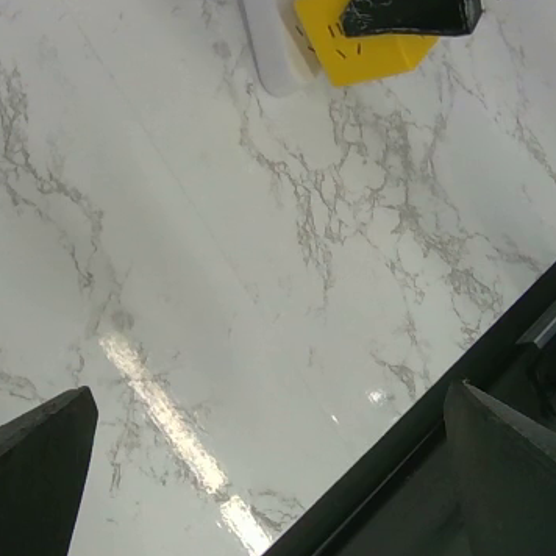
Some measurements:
- gripper advance needed to reach the yellow cube @ (x=350, y=58) (inches): 11
- the yellow cube @ (x=350, y=58) lateral displacement from the jaws (inches; count right as positive): 2
